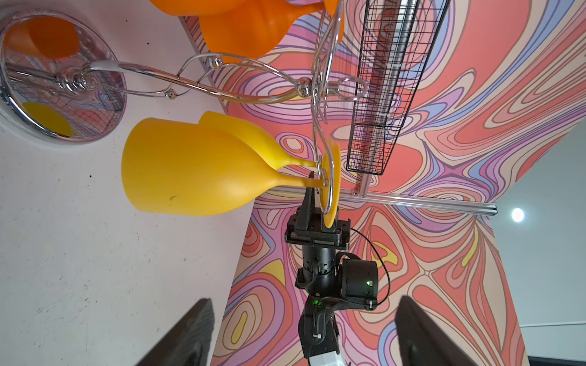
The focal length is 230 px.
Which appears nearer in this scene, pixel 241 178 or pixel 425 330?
pixel 425 330

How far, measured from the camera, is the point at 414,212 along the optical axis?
938 mm

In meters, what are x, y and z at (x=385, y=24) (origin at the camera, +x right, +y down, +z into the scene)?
(0.186, -0.298, 0.459)

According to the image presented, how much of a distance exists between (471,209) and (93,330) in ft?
3.726

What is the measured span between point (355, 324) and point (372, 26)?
2.629 feet

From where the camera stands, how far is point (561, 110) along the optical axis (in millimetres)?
557

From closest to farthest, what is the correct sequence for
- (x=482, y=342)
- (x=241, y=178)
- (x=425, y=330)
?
(x=425, y=330)
(x=241, y=178)
(x=482, y=342)

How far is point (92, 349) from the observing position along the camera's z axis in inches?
14.77

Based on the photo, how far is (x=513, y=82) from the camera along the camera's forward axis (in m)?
0.520

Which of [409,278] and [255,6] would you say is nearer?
[255,6]

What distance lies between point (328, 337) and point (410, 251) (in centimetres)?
62.3

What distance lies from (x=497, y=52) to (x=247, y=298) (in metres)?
0.970

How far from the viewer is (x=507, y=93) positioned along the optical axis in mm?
543

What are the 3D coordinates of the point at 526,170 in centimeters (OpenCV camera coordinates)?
(76.1, -3.9, 73.2)

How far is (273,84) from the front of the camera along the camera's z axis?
63.7 centimetres

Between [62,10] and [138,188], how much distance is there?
282mm

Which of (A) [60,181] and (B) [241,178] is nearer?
(B) [241,178]

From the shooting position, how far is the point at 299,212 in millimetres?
354

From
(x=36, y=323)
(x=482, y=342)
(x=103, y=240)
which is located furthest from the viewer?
(x=482, y=342)

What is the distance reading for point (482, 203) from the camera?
888 millimetres

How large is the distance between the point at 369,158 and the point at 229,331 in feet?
2.414

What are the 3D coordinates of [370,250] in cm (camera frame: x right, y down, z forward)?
(29.9, 24.1, 88.6)

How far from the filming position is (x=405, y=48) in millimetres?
452
